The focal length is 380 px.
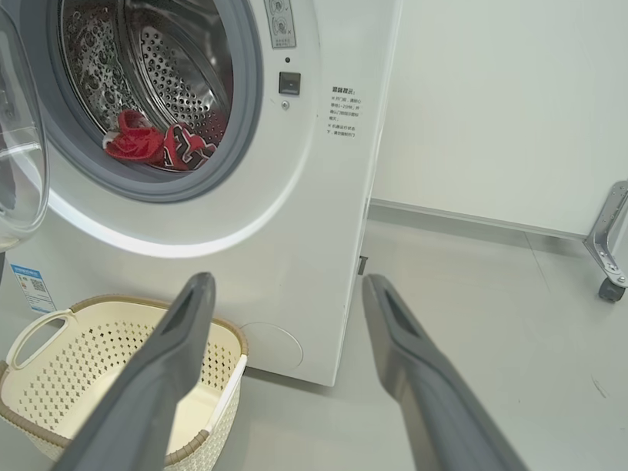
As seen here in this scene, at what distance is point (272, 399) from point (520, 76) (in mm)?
805

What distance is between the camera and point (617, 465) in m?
0.556

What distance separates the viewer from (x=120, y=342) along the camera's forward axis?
56.0cm

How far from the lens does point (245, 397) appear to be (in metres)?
0.570

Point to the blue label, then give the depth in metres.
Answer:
(29, 286), 0.595 metres

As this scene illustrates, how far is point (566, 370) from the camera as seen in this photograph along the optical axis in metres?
0.708

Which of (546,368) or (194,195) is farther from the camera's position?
(546,368)

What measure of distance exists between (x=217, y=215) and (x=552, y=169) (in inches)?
32.26

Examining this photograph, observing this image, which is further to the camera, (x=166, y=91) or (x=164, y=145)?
(x=166, y=91)

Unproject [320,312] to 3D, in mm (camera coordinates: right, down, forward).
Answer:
(8, 101, 501)

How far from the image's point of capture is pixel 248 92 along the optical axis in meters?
0.383

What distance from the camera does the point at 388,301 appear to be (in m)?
0.093

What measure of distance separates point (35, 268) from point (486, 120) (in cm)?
94.9

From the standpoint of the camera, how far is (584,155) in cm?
89.7

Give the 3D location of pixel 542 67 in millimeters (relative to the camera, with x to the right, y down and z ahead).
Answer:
(460, -340, 819)

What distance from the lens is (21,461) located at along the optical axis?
0.440 metres

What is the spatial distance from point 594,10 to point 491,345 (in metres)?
0.653

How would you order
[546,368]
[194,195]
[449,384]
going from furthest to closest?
[546,368] > [194,195] > [449,384]
